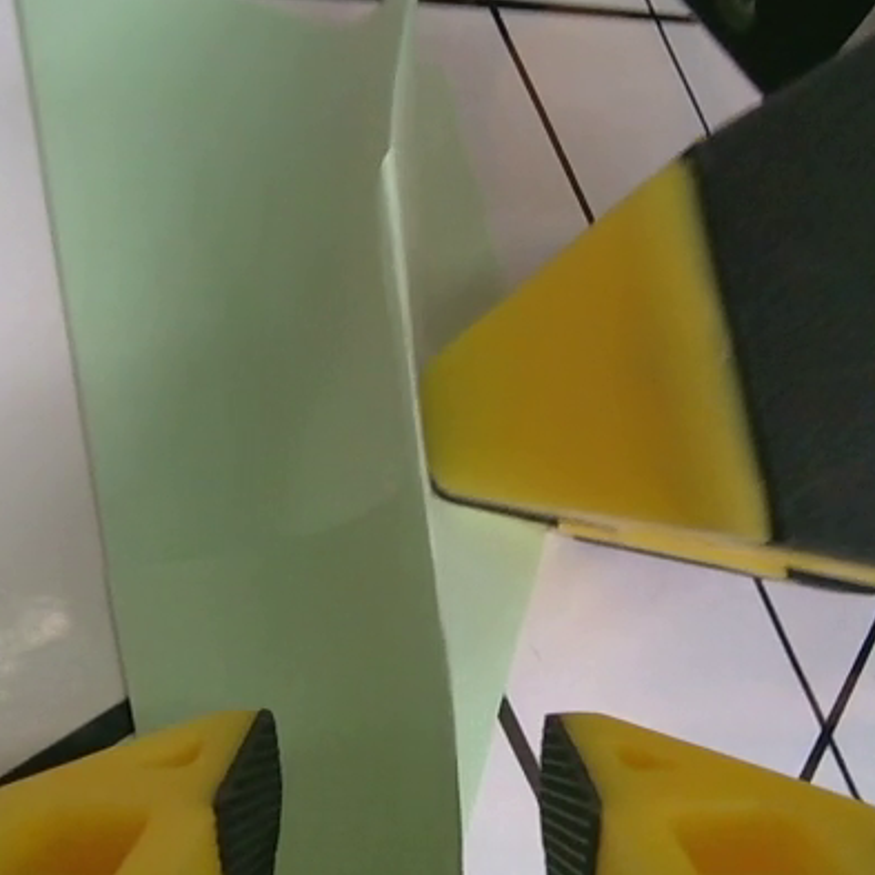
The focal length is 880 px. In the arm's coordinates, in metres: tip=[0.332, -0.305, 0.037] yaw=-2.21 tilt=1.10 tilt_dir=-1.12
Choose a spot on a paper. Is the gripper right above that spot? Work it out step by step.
Paper: pixel (260, 449)
Where the gripper would land: (266, 767)
Error right in the picture ≈ -0.006 m
Error up in the picture ≈ 0.043 m
Picture right, in the arm's axes = (cos(yaw), sin(yaw)) = (cos(-2.21), sin(-2.21)) = (-0.597, -0.803)
Picture up, in the arm's axes = (-sin(yaw), cos(yaw)) = (0.803, -0.597)
Move = error right · picture right + error up · picture up = -0.006 · (-0.597, -0.803) + 0.043 · (0.803, -0.597) = (0.038, -0.021) m
Goal = tip + move = (0.332, -0.305) + (0.038, -0.021) = (0.370, -0.326) m
Distance to move = √(0.038² + (-0.021)²) = 0.043 m
Lined up (within 0.02 m)? 0.043 ≥ 0.02, so no
